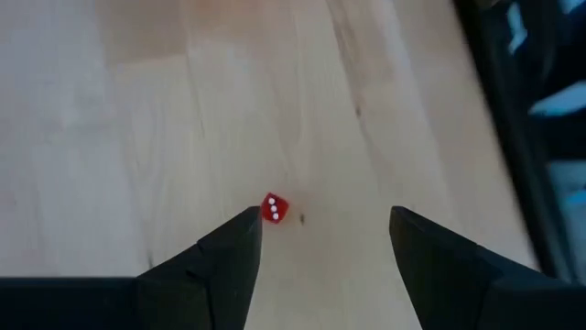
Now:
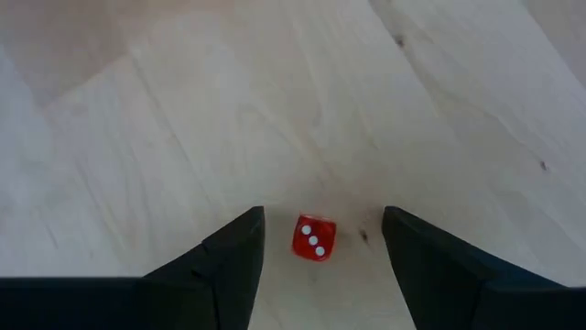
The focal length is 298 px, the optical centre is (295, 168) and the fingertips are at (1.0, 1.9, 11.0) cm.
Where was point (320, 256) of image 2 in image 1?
[275, 219]
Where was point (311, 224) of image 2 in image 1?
[275, 198]
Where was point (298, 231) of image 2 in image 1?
[266, 201]
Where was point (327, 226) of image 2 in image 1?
[283, 202]
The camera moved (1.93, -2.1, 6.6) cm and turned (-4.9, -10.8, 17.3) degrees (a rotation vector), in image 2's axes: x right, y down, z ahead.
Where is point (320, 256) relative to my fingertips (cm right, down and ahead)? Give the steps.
In image 1: (275, 219)
Lens distortion: small
With the camera's turn undone = (275, 219) rotated by (4.9, 10.8, -17.3) degrees = (343, 189)
Parallax in y = 189 - 256 = -67 px
Pixels from centre = 189 - 168 = 21 px
Depth = (focal length * move down - pixels from centre * move ahead) / parallax = (298 * (-2.1) - 21 * 6.6) / (-67) = (-625.8 - 138.6) / (-67) = -764.4 / (-67) = 11.4 cm
Right of the camera = (x - centre x) * depth / focal length = (320 - 295) * 11.4 / 298 = 1.0 cm
Down from the camera = (y - centre y) * depth / focal length = (256 - 168) * 11.4 / 298 = 3.4 cm
Offset = (right, down, depth) - fingertips = (1.0, 3.4, 11.4) - (1.0, 1.9, 11.0) = (0.0, 1.5, 0.4) cm
Between the fingers? maybe
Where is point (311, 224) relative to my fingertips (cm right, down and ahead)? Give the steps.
In image 1: (275, 198)
Lens distortion: small
With the camera's turn undone = (275, 198) rotated by (4.9, 10.8, -17.3) degrees = (337, 169)
Parallax in y = 169 - 224 = -55 px
Pixels from centre = 169 - 168 = 1 px
Depth = (focal length * move down - pixels from centre * move ahead) / parallax = (298 * (-2.1) - 1 * 6.6) / (-55) = (-625.8 - 6.6) / (-55) = -632.4 / (-55) = 11.5 cm
Right of the camera = (x - centre x) * depth / focal length = (311 - 295) * 11.5 / 298 = 0.6 cm
Down from the camera = (y - centre y) * depth / focal length = (224 - 168) * 11.5 / 298 = 2.2 cm
Offset = (right, down, depth) - fingertips = (0.6, 2.2, 11.5) - (1.0, 1.9, 11.0) = (-0.4, 0.3, 0.5) cm
Between the fingers? yes
